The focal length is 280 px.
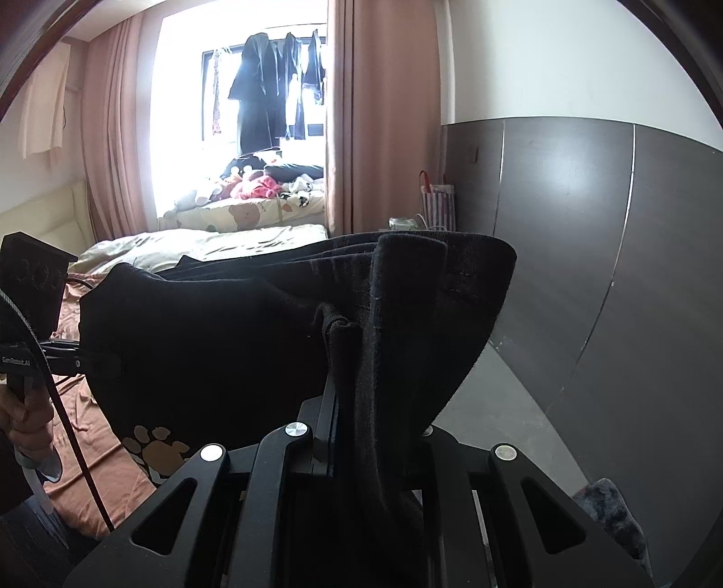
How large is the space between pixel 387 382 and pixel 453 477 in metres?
0.034

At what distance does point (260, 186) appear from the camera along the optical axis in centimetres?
160.0

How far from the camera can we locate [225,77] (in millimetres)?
1406

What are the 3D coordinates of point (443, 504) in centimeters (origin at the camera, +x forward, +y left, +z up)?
(5.6, -2.1, -4.9)

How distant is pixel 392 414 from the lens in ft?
0.264

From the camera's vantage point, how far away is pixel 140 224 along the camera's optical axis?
1.412 meters

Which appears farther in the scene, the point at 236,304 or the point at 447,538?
the point at 236,304

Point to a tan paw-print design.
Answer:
[156,448]

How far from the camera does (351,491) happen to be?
0.081m

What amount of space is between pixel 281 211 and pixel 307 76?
3.739ft

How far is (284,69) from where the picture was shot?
1491 millimetres

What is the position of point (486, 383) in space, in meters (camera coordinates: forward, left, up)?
(1.120, -0.547, -0.341)

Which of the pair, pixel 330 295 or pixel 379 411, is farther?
pixel 330 295

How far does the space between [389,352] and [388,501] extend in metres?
0.049

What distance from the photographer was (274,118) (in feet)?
5.490

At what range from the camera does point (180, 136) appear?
144.6 cm

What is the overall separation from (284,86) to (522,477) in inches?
89.93

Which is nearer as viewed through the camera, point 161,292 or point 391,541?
point 391,541
